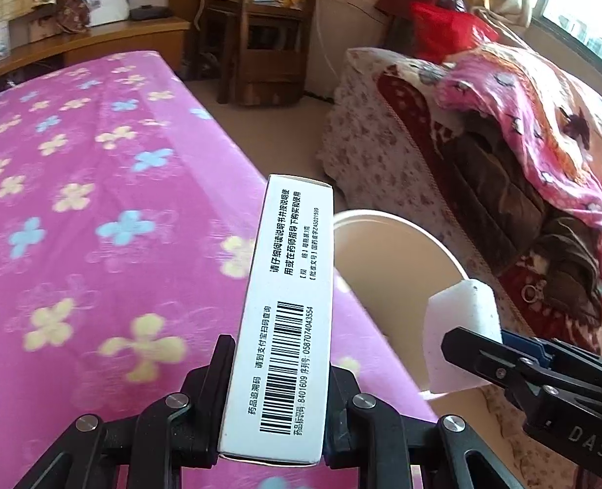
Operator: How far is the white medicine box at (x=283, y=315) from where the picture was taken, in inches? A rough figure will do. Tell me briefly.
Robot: The white medicine box at (x=283, y=315) is at a depth of 3 inches.
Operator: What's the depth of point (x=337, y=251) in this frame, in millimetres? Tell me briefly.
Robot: The estimated depth of point (x=337, y=251) from the camera is 442 millimetres.
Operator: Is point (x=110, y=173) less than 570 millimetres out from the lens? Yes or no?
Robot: Yes.
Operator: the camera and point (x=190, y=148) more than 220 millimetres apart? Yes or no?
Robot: Yes.
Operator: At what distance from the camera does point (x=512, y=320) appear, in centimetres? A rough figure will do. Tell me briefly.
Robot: Point (x=512, y=320) sits 52 centimetres from the camera.
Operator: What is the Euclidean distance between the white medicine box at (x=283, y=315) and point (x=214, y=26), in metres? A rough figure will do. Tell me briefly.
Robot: The straight-line distance between the white medicine box at (x=283, y=315) and point (x=214, y=26) is 1.64 metres.
